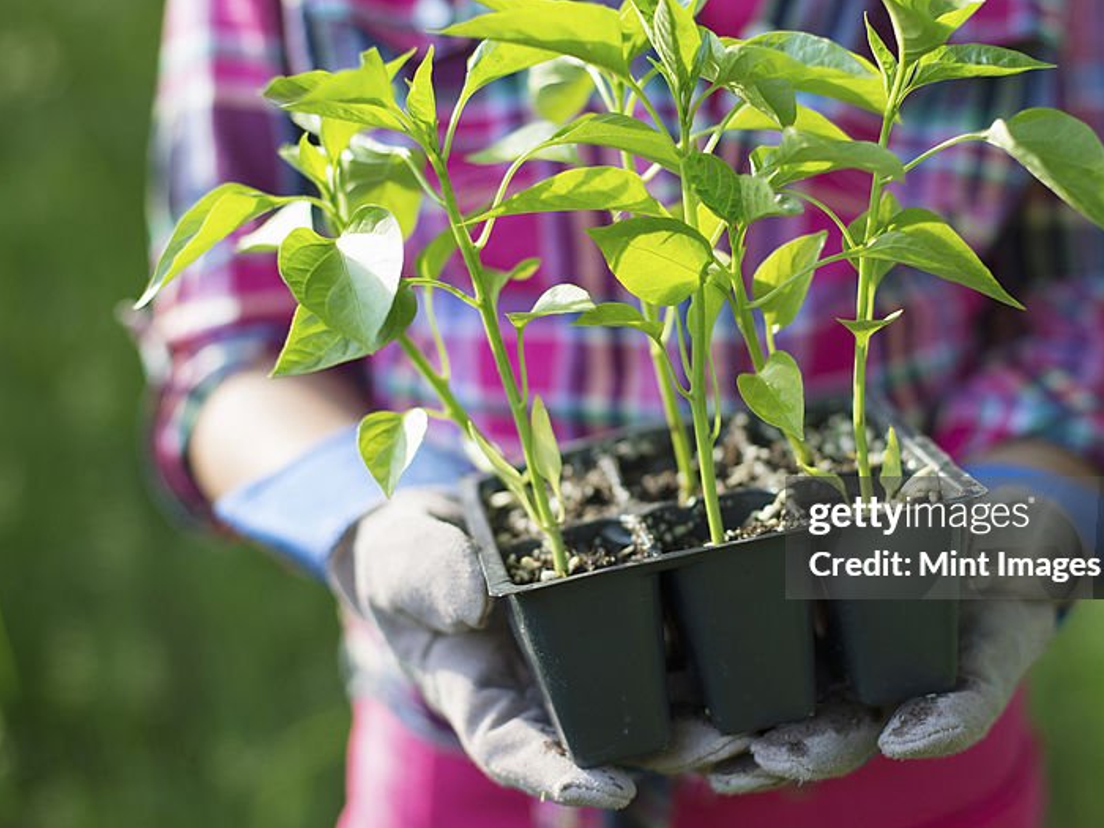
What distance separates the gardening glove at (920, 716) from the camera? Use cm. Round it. about 72 centimeters
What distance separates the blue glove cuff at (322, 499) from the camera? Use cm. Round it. about 81 centimeters
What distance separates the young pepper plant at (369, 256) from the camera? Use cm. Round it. about 64 centimeters
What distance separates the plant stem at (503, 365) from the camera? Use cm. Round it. about 71 centimeters
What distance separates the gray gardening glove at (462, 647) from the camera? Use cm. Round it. about 76 centimeters
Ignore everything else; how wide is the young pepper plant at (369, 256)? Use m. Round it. about 0.14 meters
